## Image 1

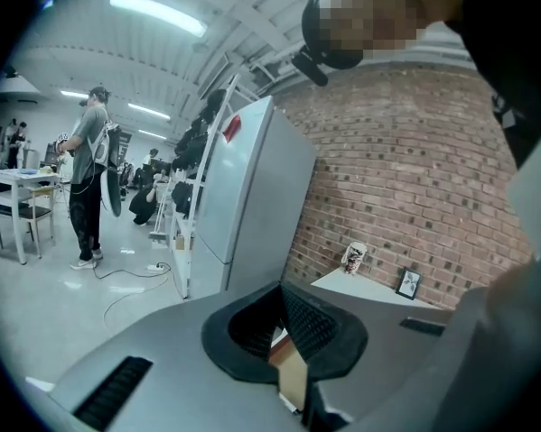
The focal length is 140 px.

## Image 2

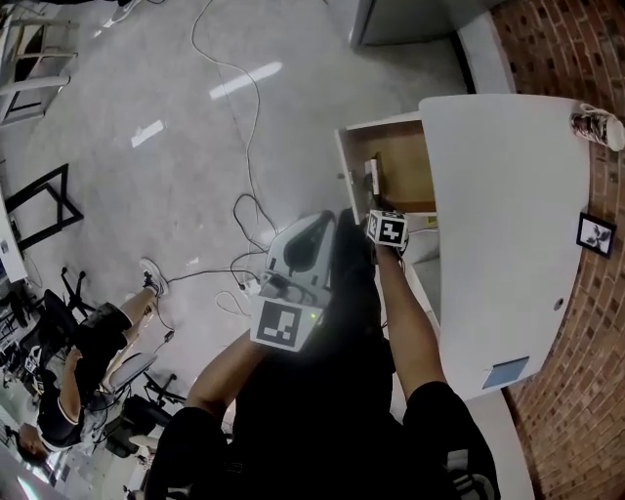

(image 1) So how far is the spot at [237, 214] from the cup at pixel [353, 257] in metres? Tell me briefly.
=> Somewhere around 0.631 meters.
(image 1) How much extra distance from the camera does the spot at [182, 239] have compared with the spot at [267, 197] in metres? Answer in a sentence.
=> The spot at [182, 239] sits 0.742 meters further back.
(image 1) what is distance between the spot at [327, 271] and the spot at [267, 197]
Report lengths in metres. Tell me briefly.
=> Roughly 0.628 meters in a straight line.
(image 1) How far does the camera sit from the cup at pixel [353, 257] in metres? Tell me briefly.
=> Approximately 0.635 meters.
